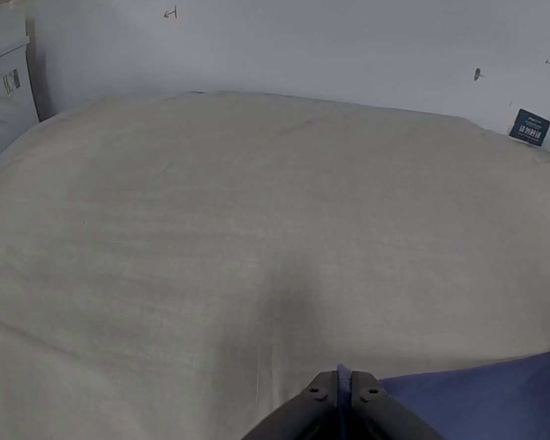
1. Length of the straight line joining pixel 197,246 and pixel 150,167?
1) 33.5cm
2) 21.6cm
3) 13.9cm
2) 21.6cm
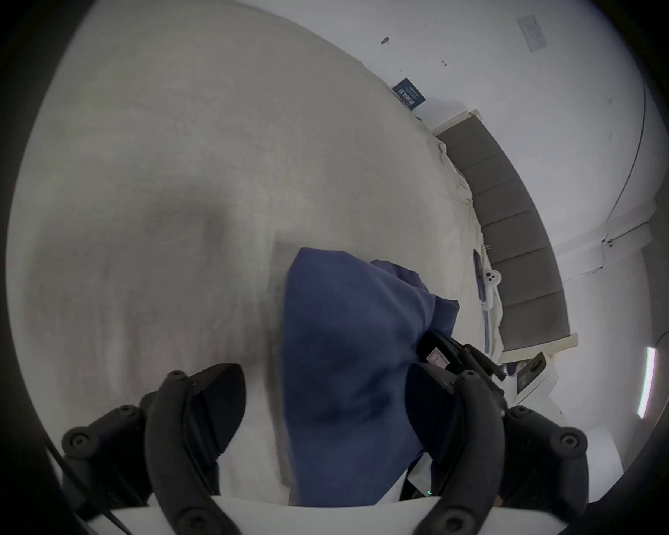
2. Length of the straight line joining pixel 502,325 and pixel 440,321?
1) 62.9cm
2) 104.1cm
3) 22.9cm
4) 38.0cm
1) 62.9cm
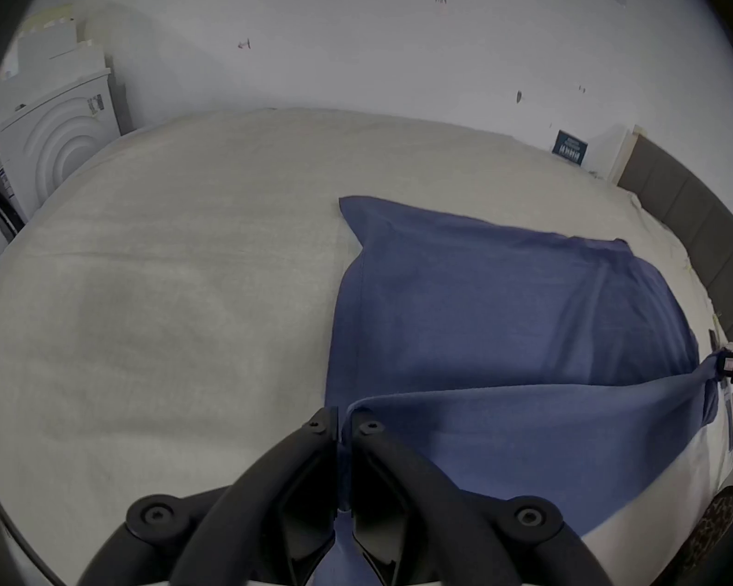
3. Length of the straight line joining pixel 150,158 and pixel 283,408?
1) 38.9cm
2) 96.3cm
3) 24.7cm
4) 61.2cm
4) 61.2cm
